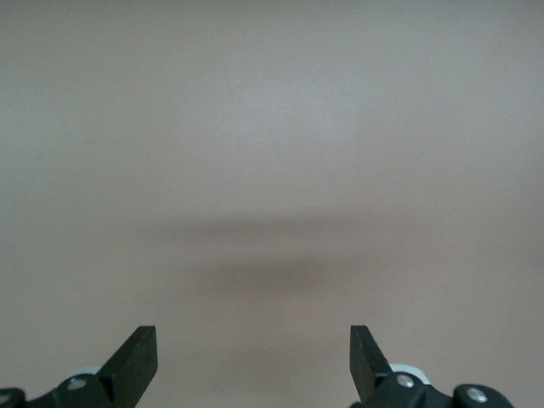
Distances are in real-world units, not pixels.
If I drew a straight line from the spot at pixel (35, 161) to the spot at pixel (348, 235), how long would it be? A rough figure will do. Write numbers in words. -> fifty centimetres
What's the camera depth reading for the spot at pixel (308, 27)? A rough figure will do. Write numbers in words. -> forty-eight centimetres
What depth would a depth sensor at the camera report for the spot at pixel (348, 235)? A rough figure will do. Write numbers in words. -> fifty-two centimetres
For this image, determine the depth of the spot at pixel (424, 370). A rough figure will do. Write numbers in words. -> fifty-six centimetres
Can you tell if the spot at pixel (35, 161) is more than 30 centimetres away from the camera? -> yep
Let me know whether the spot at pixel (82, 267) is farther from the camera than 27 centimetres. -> yep
